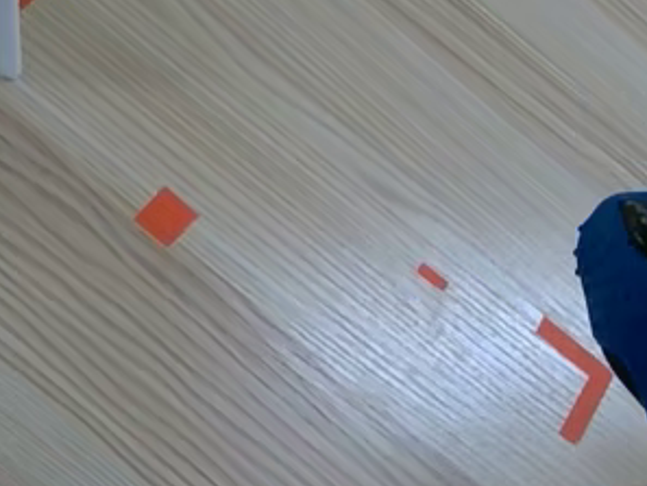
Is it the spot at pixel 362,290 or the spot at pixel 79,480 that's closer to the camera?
The spot at pixel 79,480 is nearer.
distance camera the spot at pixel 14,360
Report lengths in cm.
It's roughly 32.3 centimeters from the lens.
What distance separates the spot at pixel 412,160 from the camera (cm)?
39.5 centimeters.
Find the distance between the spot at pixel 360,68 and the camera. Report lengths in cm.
39.8 centimeters from the camera.
